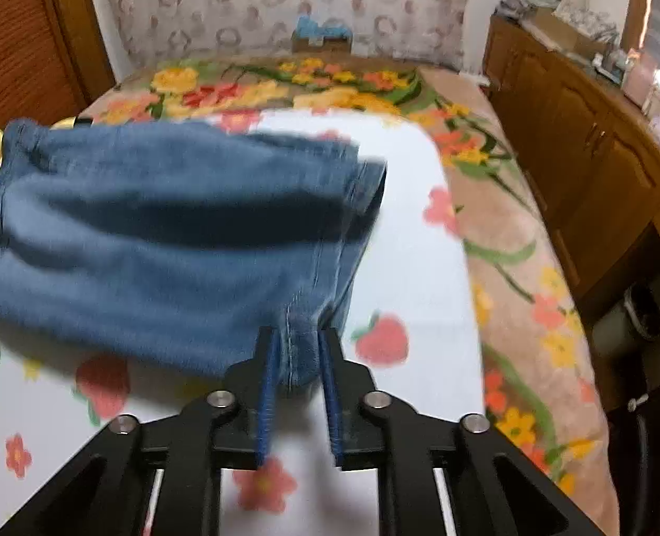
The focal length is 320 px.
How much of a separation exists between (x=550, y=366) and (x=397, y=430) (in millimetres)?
500

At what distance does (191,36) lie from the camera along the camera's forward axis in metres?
1.468

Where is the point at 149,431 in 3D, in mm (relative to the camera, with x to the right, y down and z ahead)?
(-43, 41, 65)

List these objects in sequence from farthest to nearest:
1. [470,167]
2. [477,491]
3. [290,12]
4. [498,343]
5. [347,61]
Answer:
[290,12]
[347,61]
[470,167]
[498,343]
[477,491]

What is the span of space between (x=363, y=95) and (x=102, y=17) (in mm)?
1813

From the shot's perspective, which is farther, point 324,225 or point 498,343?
point 498,343

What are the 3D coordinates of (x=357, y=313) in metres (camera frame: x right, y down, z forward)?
(0.015, 0.025, 0.184)

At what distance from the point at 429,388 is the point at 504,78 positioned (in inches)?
71.87

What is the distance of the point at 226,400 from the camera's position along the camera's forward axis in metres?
0.075

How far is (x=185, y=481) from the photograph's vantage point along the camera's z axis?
0.165ft

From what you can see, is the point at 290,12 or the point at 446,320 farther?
the point at 290,12

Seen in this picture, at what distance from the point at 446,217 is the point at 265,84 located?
970 mm

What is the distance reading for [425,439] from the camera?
0.068 meters

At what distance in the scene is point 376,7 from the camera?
53.30 inches

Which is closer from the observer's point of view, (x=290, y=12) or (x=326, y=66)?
(x=326, y=66)

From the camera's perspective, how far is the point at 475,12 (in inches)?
50.19

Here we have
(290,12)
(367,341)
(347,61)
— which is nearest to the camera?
(367,341)

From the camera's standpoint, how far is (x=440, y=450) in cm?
6.8

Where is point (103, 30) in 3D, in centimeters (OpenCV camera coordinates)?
(-137.2, -149.8, 128.3)

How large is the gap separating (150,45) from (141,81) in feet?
2.990

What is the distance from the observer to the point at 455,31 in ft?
4.482

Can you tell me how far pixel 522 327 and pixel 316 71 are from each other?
102.5cm

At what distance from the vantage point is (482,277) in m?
0.510
